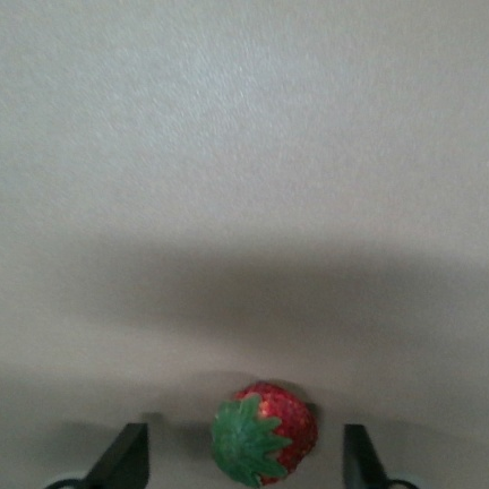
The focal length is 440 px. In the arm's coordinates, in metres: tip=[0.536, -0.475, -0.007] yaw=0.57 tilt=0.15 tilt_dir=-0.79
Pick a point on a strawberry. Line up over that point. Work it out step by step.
Strawberry: pixel (263, 434)
Going straight down, the gripper lands at: (245, 442)
Error right in the image ≈ 0.007 m
Error up in the image ≈ 0.020 m
Image right, in the arm's axes = (cos(yaw), sin(yaw)) = (cos(0.57), sin(0.57)) = (0.842, 0.540)
Image up, in the arm's axes = (-sin(yaw), cos(yaw)) = (-0.540, 0.842)
Move = error right × image right + error up × image up = 0.007 × (0.842, 0.540) + 0.020 × (-0.540, 0.842) = (-0.005, 0.021) m
Target = tip + move = (0.536, -0.475) + (-0.005, 0.021) = (0.531, -0.454) m
Length of the move = √((-0.005)² + 0.021²) = 0.022 m
Already lined up (within 0.02 m)? 0.022 ≥ 0.02, so no
